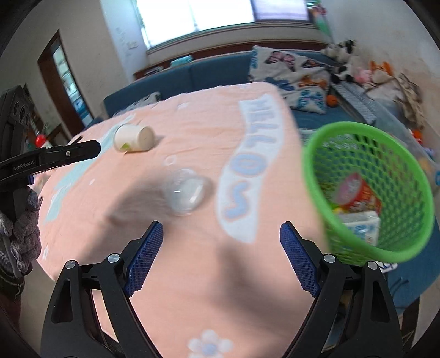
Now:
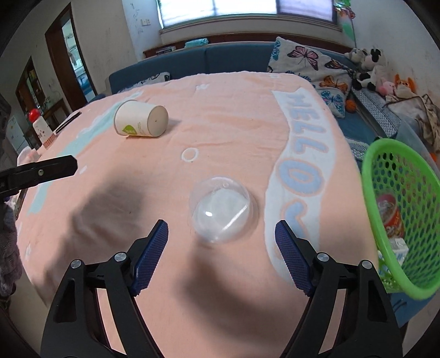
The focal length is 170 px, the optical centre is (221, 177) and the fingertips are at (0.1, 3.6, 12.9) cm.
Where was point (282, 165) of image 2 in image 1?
[235, 158]
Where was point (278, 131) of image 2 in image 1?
[236, 133]
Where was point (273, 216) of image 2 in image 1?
[223, 193]
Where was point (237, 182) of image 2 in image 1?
[200, 174]
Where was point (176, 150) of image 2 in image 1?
[160, 158]
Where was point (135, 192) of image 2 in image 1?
[130, 194]
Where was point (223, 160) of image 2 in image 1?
[192, 160]
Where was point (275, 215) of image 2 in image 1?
[224, 192]
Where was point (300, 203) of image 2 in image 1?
[245, 183]
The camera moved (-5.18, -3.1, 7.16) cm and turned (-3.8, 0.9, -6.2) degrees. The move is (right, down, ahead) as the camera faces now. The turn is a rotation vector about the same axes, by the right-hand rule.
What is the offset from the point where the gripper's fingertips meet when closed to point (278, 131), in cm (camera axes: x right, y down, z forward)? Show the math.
Same point in image 1: (236, 133)
Lens distortion: too large to triangulate
Estimated depth ≈ 23.8 cm
Right of the camera ≈ 8.5 cm
Down from the camera ≈ -6.9 cm
From the fingertips = (right, down, depth) - fingertips = (8.5, -6.9, 23.8) - (0.1, 3.6, 12.9) = (8.4, -10.5, 10.9) cm
Between the fingers? no
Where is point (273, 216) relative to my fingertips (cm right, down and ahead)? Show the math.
Same point in image 1: (223, 193)
Lens distortion: small
Without the rotation = (223, 193) rotated by (3.8, -0.9, 6.2) degrees = (219, 182)
Shift in x = 219 - 273 = -54 px
Pixels from centre = 219 - 221 = -2 px
Depth = (focal length × move right - pixels from centre × move ahead) / shift = (170 × (-5.18) - (-2) × 7.16) / (-54) = (-880.6 - (-14.32)) / (-54) = -866.28 / (-54) = 16.0 cm
Right of the camera ≈ 5.2 cm
Down from the camera ≈ 3.9 cm
From the fingertips = (right, down, depth) - fingertips = (5.2, 3.9, 16.0) - (0.1, 3.6, 12.9) = (5.1, 0.3, 3.1) cm
Between the fingers? no
